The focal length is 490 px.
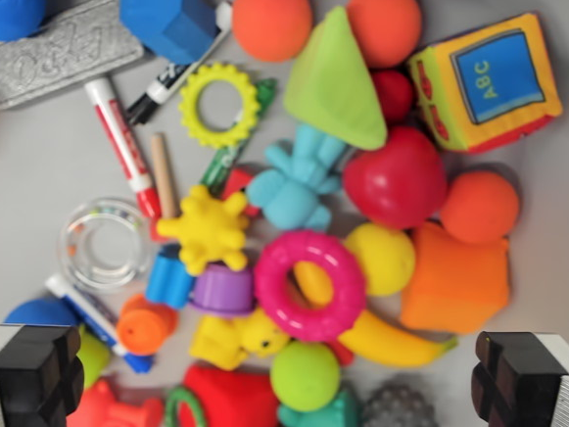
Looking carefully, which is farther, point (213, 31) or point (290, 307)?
point (290, 307)

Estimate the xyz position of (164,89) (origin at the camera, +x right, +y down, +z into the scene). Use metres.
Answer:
(-0.090, -0.093, 0.397)

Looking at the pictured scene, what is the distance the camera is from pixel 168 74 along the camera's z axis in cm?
39.4

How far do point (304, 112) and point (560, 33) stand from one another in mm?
186

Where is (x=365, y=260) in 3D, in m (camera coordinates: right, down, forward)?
(0.061, 0.035, 0.404)

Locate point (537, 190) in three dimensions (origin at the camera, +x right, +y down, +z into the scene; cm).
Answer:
(19.1, -1.8, 40.6)

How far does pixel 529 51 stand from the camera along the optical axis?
1.140 feet

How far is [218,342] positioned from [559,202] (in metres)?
0.28

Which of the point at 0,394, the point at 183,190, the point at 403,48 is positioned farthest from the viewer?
the point at 183,190

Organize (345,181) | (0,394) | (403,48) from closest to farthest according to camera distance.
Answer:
(0,394) → (403,48) → (345,181)

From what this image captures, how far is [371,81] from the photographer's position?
1.123 ft

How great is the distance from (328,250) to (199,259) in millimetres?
96

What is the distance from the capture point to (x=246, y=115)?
0.39m

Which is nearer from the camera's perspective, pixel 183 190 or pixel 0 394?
pixel 0 394

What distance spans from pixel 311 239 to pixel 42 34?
0.24 m

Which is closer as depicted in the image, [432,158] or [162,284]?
[432,158]

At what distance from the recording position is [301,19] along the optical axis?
36.2cm

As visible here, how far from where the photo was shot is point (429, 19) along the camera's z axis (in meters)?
0.40

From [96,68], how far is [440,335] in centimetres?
35.5

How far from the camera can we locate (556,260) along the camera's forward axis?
0.39 metres

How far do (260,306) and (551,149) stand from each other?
25.5 cm

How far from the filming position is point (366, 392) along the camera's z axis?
0.49 meters

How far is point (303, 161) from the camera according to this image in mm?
400
